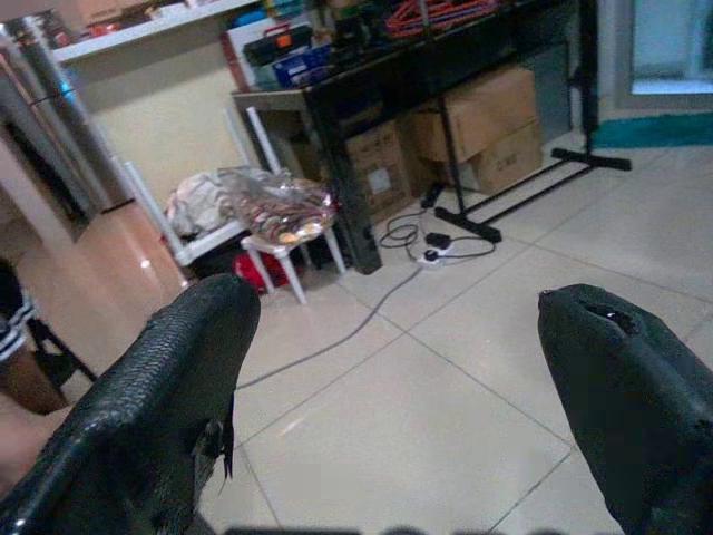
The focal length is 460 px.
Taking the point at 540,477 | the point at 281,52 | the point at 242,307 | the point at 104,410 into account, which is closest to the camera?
the point at 104,410

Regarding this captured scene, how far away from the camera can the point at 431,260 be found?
154.7 cm

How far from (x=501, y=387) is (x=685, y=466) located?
3.550 feet

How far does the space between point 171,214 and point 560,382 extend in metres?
1.758

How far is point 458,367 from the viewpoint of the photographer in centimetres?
116.0

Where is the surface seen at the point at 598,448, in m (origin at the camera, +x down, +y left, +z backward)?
(0.032, -0.042, -0.081)

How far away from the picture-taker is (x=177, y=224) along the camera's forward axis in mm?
1662

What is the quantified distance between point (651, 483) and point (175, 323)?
7.5cm

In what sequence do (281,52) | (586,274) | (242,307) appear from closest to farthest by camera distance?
(242,307), (586,274), (281,52)

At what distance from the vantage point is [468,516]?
87.0cm

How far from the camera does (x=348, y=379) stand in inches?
48.55

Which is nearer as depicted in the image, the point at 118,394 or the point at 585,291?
the point at 118,394

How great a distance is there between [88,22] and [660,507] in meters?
1.999

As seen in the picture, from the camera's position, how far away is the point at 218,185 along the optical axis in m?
1.677

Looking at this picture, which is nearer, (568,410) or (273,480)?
(568,410)

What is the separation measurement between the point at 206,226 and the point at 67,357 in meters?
0.715

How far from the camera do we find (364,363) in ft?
4.144

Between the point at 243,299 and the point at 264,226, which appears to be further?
the point at 264,226

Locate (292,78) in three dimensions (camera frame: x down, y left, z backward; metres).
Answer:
(-0.650, 0.247, -1.563)

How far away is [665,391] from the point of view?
2.53 inches

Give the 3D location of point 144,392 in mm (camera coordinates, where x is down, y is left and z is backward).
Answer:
(17, 30, -62)

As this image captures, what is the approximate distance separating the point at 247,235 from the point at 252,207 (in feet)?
0.849

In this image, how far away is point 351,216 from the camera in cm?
154.1
